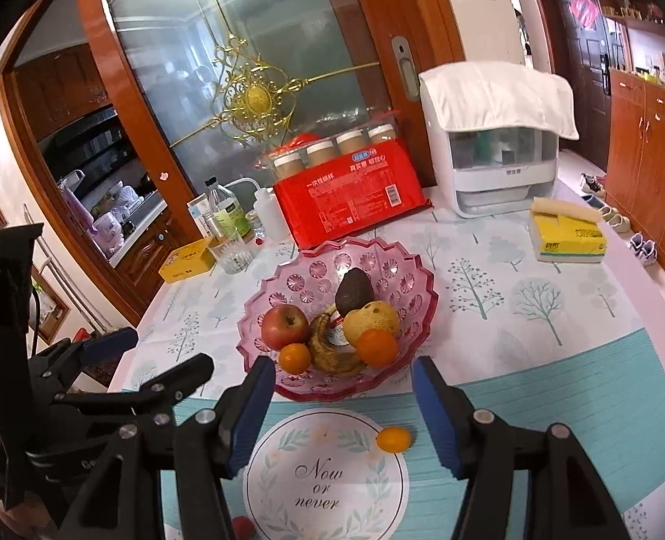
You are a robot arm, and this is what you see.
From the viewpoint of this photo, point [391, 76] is 0.509 m away.
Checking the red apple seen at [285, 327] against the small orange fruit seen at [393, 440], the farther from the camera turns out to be the red apple.
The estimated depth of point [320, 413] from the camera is 0.321 m.
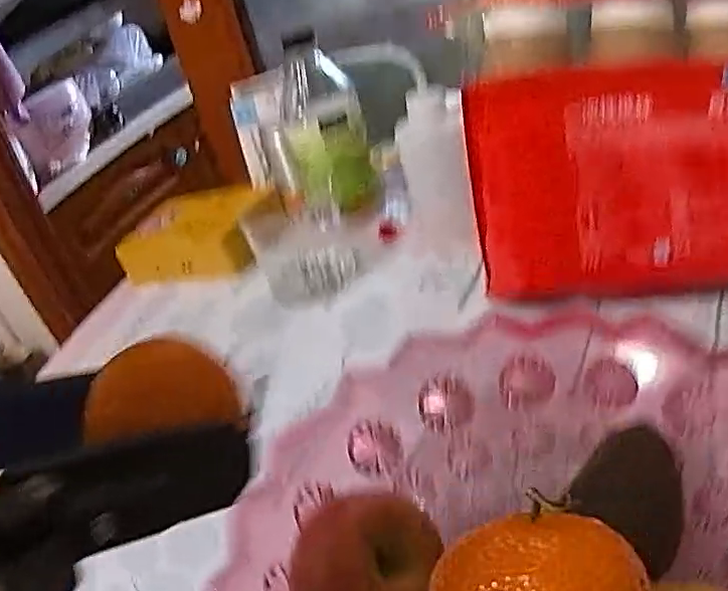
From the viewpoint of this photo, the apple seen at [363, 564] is 0.212 m away.
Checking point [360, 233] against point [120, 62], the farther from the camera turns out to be point [120, 62].
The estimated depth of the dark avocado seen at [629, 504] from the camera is 0.218 m.
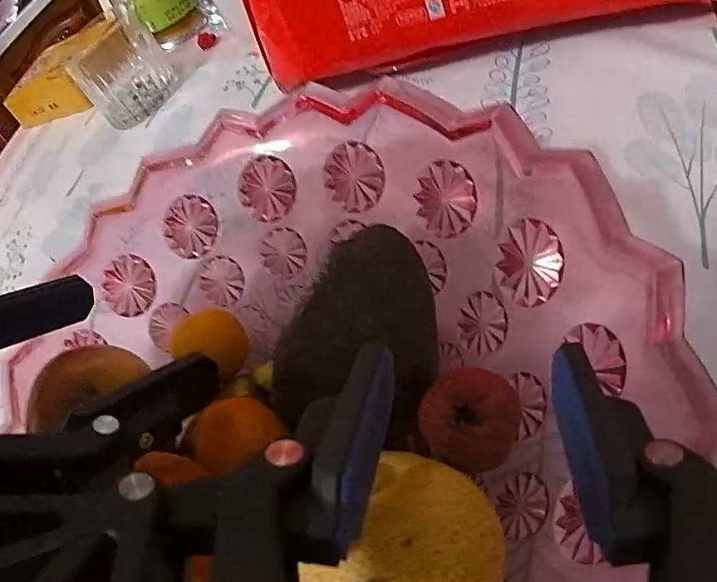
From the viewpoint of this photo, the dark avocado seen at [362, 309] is 0.162 m away.
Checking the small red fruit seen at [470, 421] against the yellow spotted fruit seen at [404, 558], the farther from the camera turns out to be the small red fruit.
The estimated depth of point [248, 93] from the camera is 0.352 m.
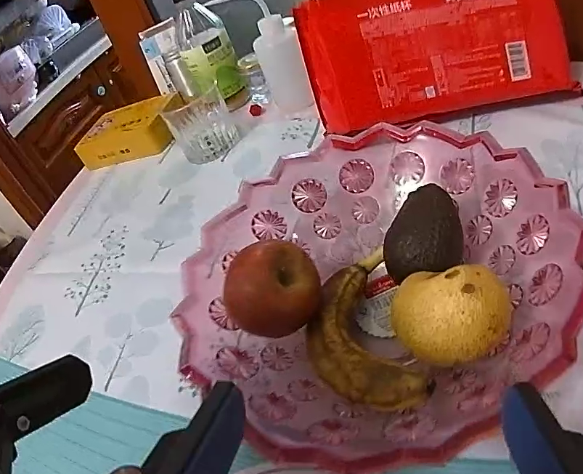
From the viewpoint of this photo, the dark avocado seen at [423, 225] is 0.293 m away.
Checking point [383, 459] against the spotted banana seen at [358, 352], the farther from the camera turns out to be the spotted banana seen at [358, 352].
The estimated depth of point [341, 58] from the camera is 0.425 m.
